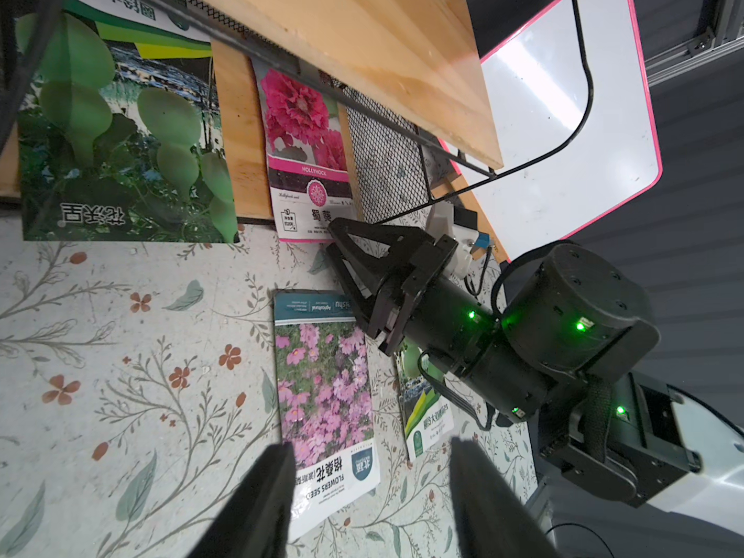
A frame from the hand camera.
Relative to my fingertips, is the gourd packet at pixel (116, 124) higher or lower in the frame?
higher
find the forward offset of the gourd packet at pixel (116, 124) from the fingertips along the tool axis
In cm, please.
15.3 cm
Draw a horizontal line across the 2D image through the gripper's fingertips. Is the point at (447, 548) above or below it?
below
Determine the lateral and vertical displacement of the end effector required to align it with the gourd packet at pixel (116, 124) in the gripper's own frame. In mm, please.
left 146 mm, up 61 mm
